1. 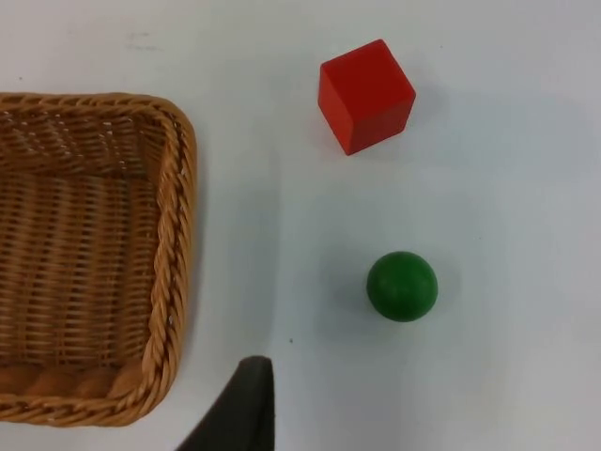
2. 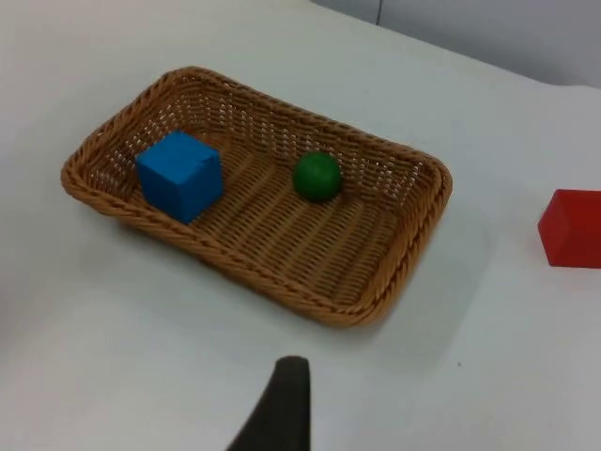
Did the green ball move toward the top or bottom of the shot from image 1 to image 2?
top
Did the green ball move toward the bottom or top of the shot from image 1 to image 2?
top
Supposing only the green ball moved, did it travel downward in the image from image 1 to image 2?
no
